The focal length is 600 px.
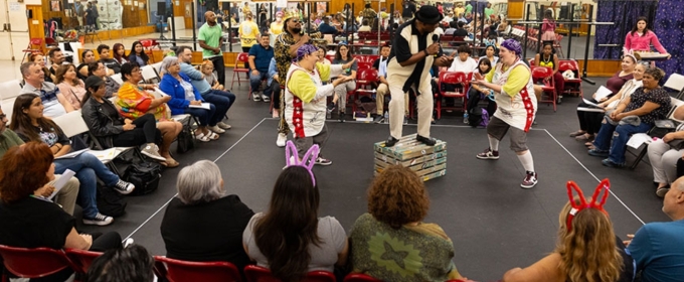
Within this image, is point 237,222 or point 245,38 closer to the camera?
point 237,222

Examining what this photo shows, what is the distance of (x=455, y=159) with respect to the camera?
661cm

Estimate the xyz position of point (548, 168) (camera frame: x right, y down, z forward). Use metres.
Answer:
(2.17, 0.29, 6.29)

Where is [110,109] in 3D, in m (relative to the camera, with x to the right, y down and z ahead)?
(-2.30, -0.31, 5.95)

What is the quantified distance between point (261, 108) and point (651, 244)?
7.48 m

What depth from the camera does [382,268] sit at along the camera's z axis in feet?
8.85

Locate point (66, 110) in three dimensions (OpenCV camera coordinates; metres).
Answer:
(-2.82, -0.31, 6.15)

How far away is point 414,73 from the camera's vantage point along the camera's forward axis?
18.2 feet

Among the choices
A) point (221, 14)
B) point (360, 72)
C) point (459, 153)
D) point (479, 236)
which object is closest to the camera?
point (479, 236)

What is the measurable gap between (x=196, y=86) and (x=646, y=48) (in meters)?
7.73

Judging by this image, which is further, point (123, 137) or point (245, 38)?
point (245, 38)

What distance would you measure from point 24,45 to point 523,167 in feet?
46.8

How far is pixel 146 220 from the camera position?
15.8 feet

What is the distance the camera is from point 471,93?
28.0 ft

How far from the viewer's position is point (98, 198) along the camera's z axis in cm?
489

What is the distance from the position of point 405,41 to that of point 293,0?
25.1 ft

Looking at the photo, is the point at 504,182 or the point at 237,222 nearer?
the point at 237,222

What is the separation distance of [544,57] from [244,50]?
6118mm

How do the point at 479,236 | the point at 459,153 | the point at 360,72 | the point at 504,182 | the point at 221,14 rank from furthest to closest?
the point at 221,14
the point at 360,72
the point at 459,153
the point at 504,182
the point at 479,236

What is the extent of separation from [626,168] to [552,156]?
776 millimetres

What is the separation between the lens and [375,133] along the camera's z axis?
25.9 ft

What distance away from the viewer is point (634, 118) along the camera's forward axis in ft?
20.6

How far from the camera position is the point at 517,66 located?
5.45 metres
